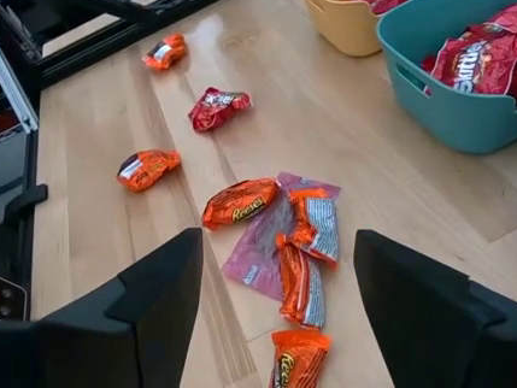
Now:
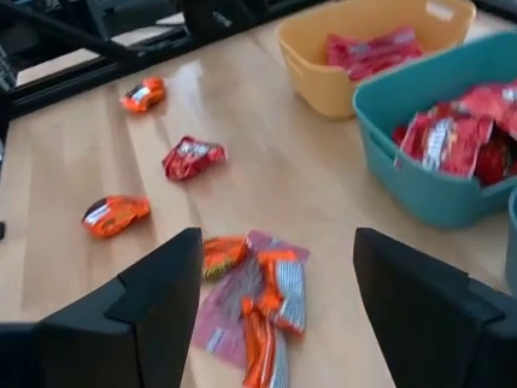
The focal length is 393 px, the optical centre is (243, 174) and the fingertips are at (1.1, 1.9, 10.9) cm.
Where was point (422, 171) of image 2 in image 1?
[453, 97]
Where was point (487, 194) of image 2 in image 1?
out of view
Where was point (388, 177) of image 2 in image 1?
[417, 108]
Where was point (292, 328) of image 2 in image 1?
[325, 258]
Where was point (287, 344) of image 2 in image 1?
[321, 272]
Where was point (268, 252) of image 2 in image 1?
[298, 191]
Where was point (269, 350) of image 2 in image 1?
[304, 278]
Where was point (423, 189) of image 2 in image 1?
[455, 116]
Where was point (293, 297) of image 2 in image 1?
[325, 230]
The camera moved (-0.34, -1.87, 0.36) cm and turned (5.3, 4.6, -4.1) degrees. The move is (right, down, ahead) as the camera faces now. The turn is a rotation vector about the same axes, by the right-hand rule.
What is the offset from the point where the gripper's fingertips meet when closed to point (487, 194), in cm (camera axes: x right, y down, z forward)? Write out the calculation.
Same point in image 1: out of view, so can't triangulate
Depth by eye ≈ 28.8 cm
Right of the camera ≈ 18.1 cm
Down from the camera ≈ 1.5 cm
From the fingertips = (right, down, depth) - fingertips = (18.1, 1.5, 28.8) - (1.1, 1.9, 10.9) = (17.0, -0.4, 17.9) cm
Would closing now pinch that exact spot? no
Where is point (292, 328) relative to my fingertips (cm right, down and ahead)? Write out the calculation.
Same point in image 1: (325, 258)
Lens distortion: small
Without the rotation = (325, 258) rotated by (-5.3, -4.6, 4.1) degrees = (287, 300)
Shift in y = 300 - 328 = -28 px
Pixels from centre = 300 - 174 = 126 px
Depth = (focal length · move down - pixels from centre · move ahead) / shift = (393 · (-1.87) - 126 · 0.36) / (-28) = (-734.91 - 45.36) / (-28) = -780.27 / (-28) = 27.9 cm
Right of the camera = (x - centre x) · depth / focal length = (292 - 243) · 27.9 / 393 = 3.5 cm
Down from the camera = (y - centre y) · depth / focal length = (328 - 174) · 27.9 / 393 = 10.9 cm
From the fingertips = (right, down, depth) - fingertips = (3.5, 10.9, 27.9) - (1.1, 1.9, 10.9) = (2.4, 9.0, 17.0) cm
Would closing now pinch that exact spot? no
